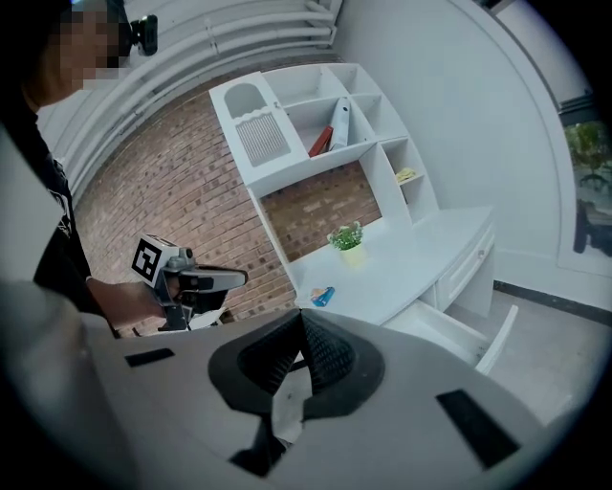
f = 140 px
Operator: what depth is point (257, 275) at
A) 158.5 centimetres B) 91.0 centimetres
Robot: B) 91.0 centimetres
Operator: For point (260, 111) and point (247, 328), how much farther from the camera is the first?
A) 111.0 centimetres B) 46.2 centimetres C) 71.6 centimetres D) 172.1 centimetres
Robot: B) 46.2 centimetres
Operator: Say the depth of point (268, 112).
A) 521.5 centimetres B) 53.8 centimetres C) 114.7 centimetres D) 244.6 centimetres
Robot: B) 53.8 centimetres
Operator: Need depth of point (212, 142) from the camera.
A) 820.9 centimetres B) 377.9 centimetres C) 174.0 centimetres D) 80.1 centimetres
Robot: D) 80.1 centimetres
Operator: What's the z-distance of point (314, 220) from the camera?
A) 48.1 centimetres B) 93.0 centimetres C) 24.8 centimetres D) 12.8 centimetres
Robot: B) 93.0 centimetres
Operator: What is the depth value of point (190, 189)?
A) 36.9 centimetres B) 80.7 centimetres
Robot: B) 80.7 centimetres
